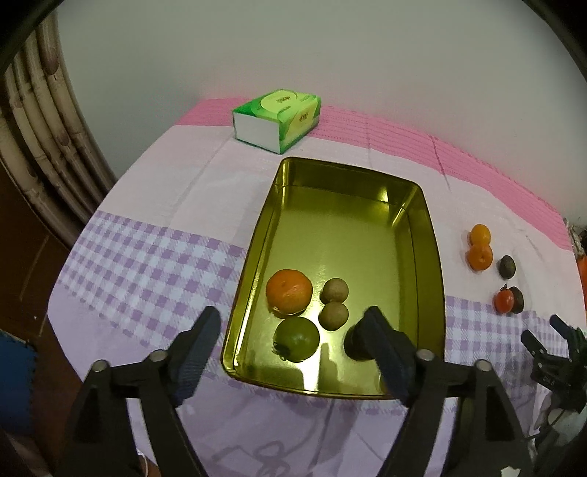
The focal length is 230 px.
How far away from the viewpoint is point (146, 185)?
0.951ft

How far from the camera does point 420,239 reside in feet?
0.749

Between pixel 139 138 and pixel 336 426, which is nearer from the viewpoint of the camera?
pixel 336 426

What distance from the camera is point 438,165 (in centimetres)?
34.9

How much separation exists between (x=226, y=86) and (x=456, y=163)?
1.822 feet

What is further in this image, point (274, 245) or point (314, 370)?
point (274, 245)

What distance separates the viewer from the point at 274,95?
32.1cm

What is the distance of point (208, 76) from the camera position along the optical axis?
40.6 cm

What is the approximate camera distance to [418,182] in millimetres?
313

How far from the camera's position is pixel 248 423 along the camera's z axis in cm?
14.9

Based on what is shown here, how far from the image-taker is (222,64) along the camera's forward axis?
375 millimetres

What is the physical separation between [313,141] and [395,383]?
37.1 centimetres

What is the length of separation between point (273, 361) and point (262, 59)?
542 millimetres

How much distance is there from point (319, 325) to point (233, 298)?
0.086m

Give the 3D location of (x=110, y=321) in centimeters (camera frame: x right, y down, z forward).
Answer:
(-20.4, 8.0, 18.3)

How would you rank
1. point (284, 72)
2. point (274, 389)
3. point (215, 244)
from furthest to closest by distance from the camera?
point (284, 72) → point (215, 244) → point (274, 389)

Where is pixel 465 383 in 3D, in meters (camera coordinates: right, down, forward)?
(0.062, 0.048, 0.052)

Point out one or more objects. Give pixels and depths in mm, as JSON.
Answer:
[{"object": "gold tin", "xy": [367, 228], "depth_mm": 258}, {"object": "dark fruit", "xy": [351, 347], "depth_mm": 186}, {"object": "green fruit", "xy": [296, 338], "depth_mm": 162}, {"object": "green tissue box", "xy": [277, 119], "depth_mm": 280}]
